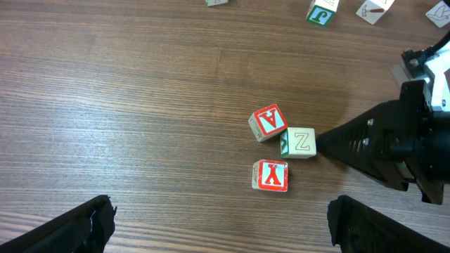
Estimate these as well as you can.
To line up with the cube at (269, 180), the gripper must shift right.
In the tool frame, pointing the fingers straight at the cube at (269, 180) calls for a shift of 44 millimetres right and 75 millimetres down.
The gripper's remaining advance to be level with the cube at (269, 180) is 110 millimetres.
